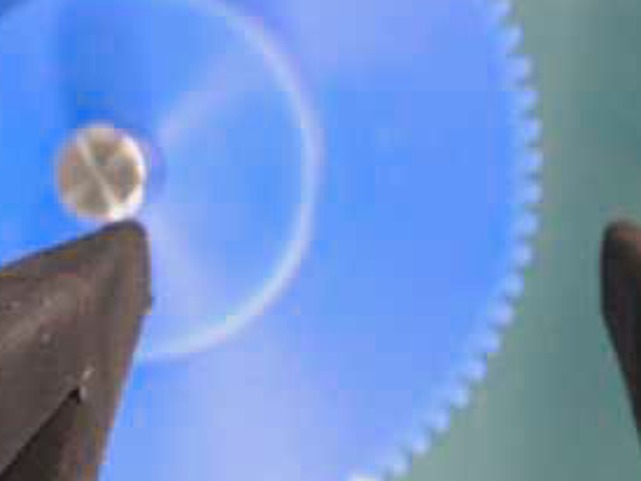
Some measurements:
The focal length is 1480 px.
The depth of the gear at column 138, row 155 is 19cm.
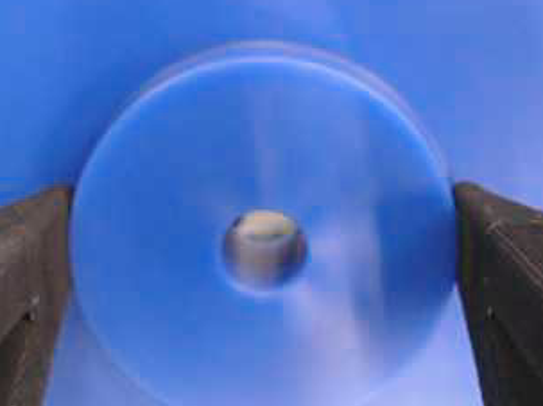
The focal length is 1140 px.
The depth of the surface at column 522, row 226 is 14cm.
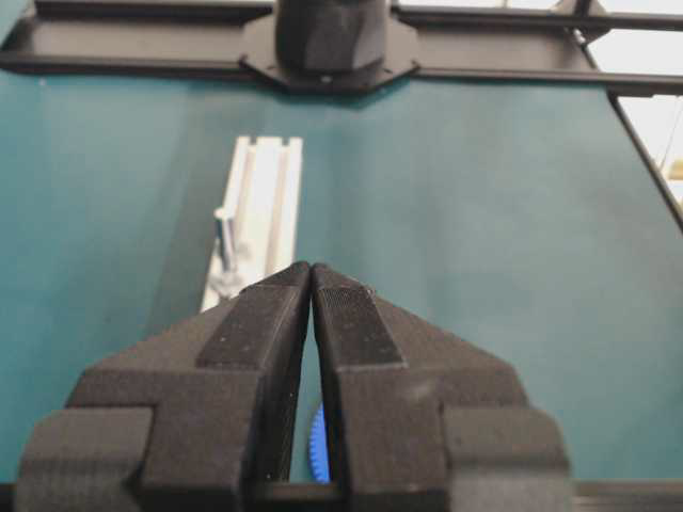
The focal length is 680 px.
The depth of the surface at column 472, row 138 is 74cm.
